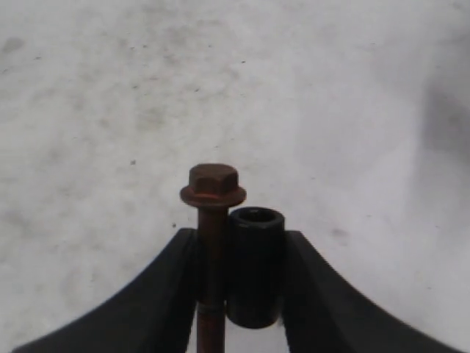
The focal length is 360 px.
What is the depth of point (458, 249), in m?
0.202
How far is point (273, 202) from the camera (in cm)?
21.3
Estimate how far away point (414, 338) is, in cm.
6.4
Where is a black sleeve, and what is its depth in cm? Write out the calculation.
Position in the image: (255, 265)
Endpoints: (252, 328), (258, 207)
Size in pixels = √((258 − 252)² + (328 − 207)²) = 121 px
Real size ≈ 3.7 cm
Distance from the camera = focal length × real size ÷ size in pixels = 360 × 3.7 ÷ 121 = 11.0 cm
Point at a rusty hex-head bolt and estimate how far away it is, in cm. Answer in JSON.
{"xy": [214, 187], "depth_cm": 10.8}
